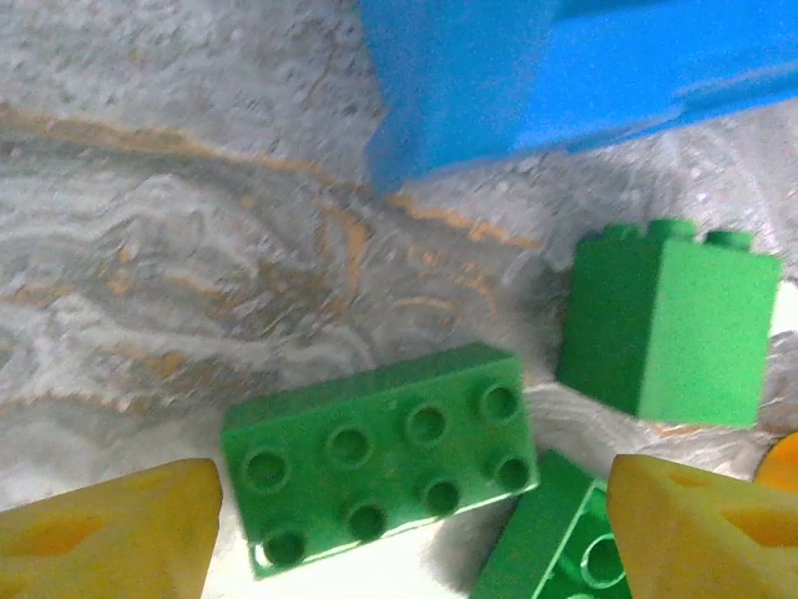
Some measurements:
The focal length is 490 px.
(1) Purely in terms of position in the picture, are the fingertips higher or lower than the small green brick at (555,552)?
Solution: The fingertips are higher in the picture.
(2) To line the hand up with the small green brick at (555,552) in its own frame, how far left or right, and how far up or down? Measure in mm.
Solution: It's 32 millimetres right and 26 millimetres down in the gripper's frame.
